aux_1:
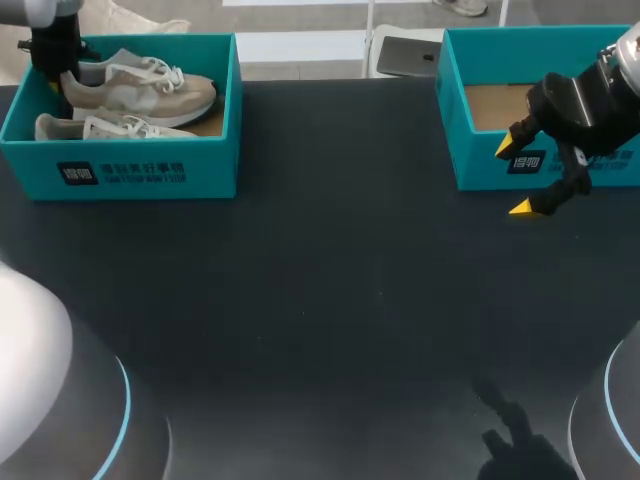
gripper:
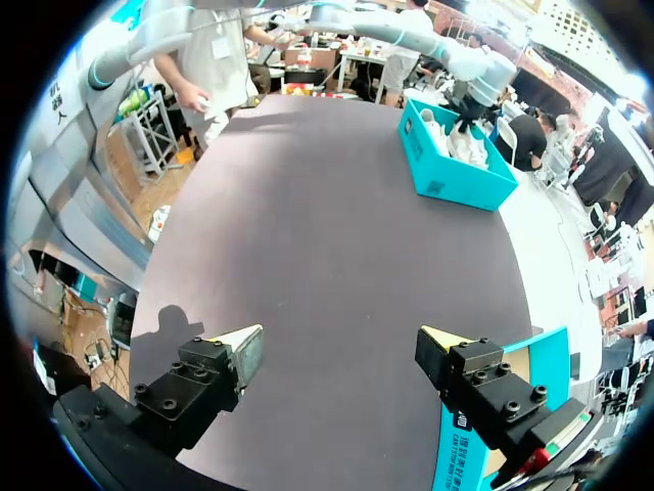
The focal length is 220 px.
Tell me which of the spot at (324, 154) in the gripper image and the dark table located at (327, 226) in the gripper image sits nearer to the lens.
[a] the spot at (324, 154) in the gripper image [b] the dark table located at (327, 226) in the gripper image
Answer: b
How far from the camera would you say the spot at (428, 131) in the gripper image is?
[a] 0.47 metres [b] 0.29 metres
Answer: a
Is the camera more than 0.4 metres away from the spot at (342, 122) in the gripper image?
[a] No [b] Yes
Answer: b
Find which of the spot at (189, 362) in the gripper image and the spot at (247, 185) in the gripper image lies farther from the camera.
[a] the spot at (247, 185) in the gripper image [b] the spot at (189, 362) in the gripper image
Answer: a
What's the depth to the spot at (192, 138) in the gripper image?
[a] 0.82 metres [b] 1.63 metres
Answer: b
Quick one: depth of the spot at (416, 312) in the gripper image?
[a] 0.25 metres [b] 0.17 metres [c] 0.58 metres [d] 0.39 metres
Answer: d
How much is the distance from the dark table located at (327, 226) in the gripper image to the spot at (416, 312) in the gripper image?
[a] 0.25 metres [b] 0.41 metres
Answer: a
